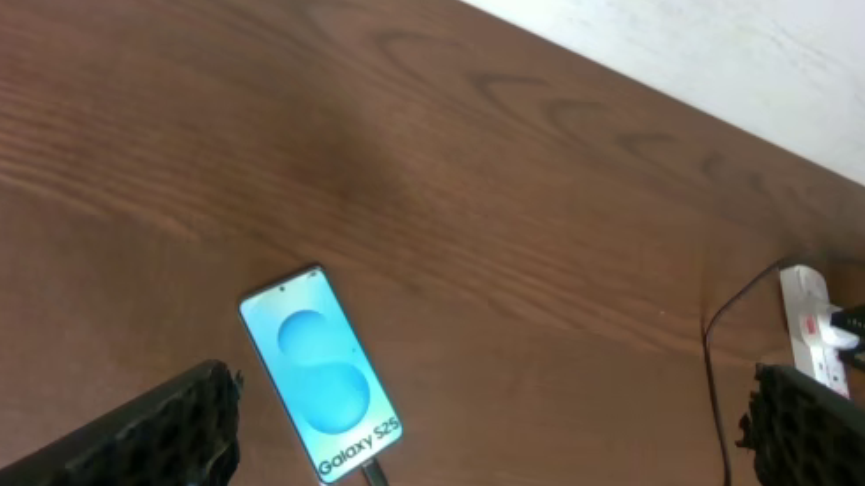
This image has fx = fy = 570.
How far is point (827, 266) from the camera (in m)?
0.784
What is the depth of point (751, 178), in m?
0.785
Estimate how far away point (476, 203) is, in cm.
55.6
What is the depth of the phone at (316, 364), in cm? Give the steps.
Physical size ~ 14.6 cm
Edges: (276, 284), (365, 462)
Apparent size = sqrt((365 - 276)**2 + (462 - 284)**2) = 199 px
Distance = focal length * physical size / apparent size = 570 * 14.6 / 199 = 41.8 cm
